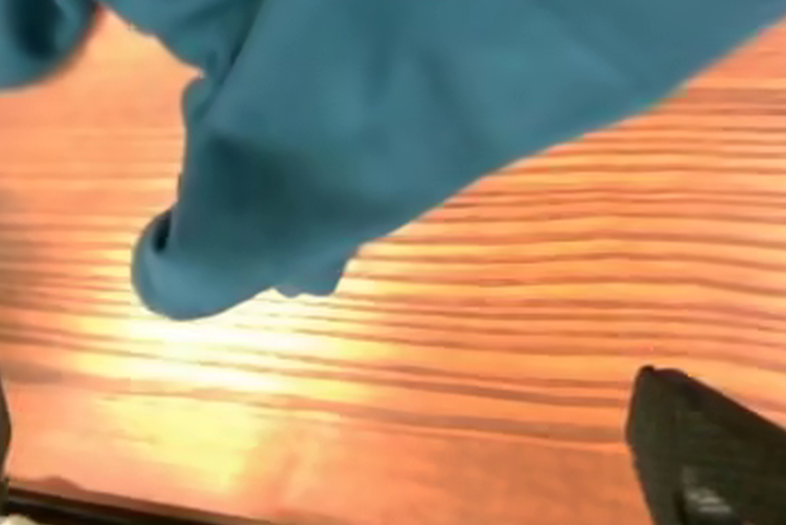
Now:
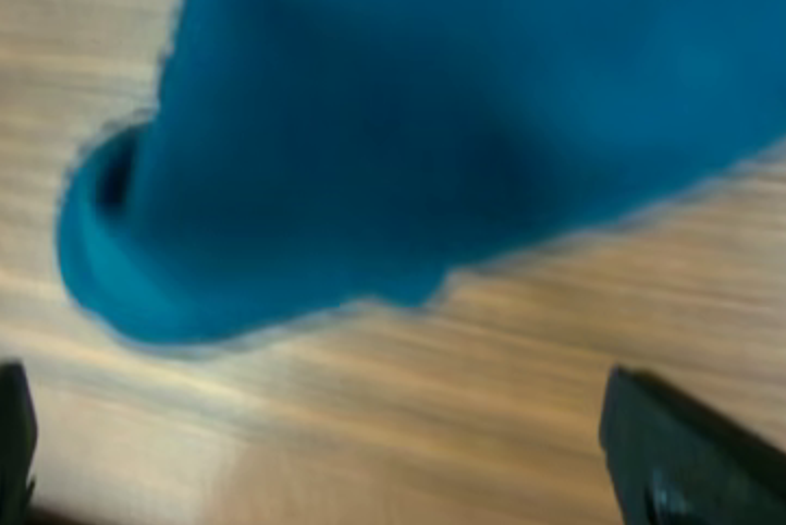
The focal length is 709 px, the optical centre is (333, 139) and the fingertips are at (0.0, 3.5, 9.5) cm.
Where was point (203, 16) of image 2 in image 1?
[197, 159]
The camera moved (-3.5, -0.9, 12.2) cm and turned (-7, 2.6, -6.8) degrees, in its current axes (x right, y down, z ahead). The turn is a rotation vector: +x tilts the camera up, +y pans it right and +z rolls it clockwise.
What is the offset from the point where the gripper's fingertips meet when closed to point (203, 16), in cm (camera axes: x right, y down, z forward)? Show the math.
Same point in image 1: (197, 159)
Lens distortion: small, but the shift is too small to rely on once the turn is undone
Depth by eye ≈ 11.5 cm
Right of the camera = (x − centre x) × depth / focal length = (203 − 333) × 11.5 / 709 = -2.1 cm
Down from the camera = (y − centre y) × depth / focal length = (16 − 139) × 11.5 / 709 = -2.0 cm
From the fingertips = (right, down, depth) − fingertips = (-2.1, -2.0, 11.5) − (0.0, 3.5, 9.5) = (-2.1, -5.5, 2.0) cm
Between the fingers? no
